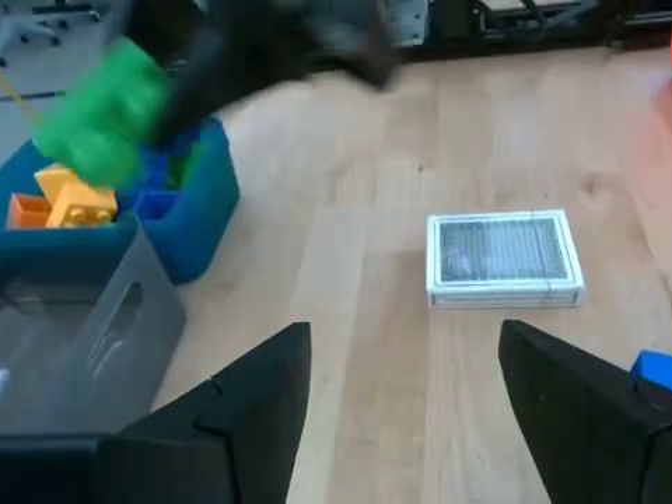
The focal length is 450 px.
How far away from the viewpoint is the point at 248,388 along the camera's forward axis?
0.072 m

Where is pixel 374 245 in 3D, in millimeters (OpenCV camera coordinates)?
(28, -5, 330)

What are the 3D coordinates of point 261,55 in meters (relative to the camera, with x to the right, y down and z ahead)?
(-0.033, -0.088, 0.204)

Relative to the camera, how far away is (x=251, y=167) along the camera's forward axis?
16.82 inches

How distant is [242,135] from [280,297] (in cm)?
22.2

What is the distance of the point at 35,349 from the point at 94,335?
14.1 cm

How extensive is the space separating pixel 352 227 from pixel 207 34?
0.180m

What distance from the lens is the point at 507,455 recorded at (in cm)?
21.7

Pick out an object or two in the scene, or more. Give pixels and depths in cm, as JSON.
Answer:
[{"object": "blue bin", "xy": [182, 210], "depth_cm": 30.5}]

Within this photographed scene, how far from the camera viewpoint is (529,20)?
0.474 metres

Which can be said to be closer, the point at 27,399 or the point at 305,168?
the point at 27,399

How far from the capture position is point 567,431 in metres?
0.075

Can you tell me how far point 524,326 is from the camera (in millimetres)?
98

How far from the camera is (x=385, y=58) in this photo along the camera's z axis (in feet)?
0.619

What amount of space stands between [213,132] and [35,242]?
14.5cm

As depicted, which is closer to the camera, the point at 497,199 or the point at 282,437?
the point at 282,437

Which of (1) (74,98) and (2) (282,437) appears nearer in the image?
(2) (282,437)

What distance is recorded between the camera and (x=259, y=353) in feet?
0.285
